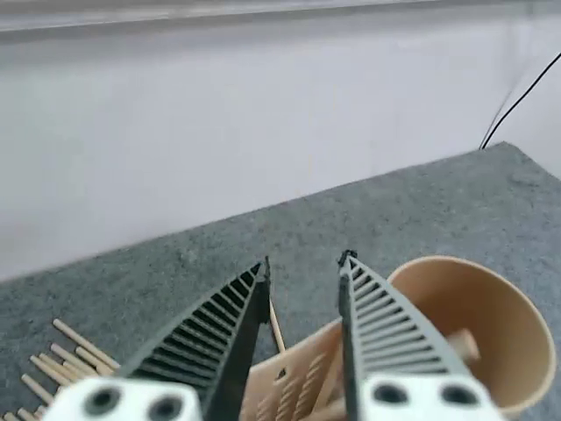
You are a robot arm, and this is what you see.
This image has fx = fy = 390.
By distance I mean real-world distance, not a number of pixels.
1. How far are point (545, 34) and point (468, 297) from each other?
Approximately 497 millimetres.
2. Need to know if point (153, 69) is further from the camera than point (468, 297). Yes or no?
Yes.
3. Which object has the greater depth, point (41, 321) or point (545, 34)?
Point (545, 34).
